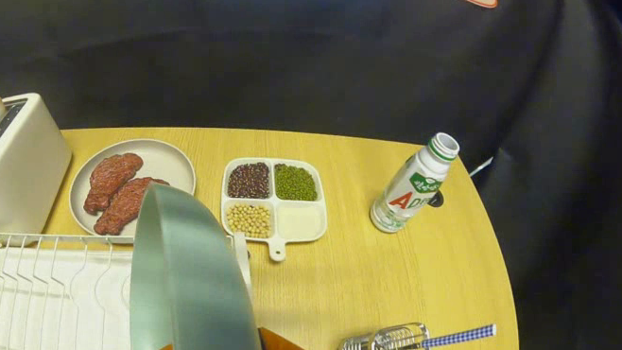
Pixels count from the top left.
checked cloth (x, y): Checked cloth not found.
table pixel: column 375, row 275
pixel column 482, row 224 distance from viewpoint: 552 millimeters.
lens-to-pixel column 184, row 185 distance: 434 millimeters.
